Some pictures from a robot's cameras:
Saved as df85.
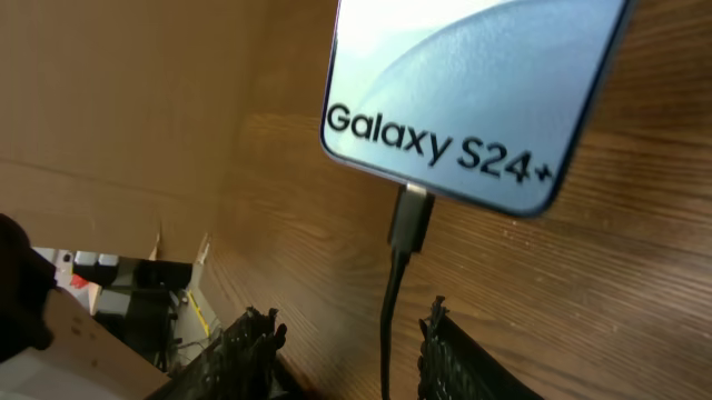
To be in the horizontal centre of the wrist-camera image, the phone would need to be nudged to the left.
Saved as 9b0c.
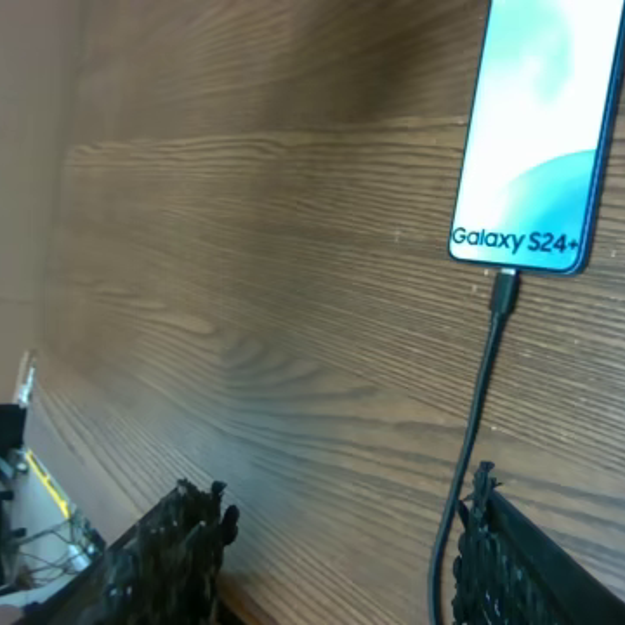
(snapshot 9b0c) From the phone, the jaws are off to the left as seen in the photo.
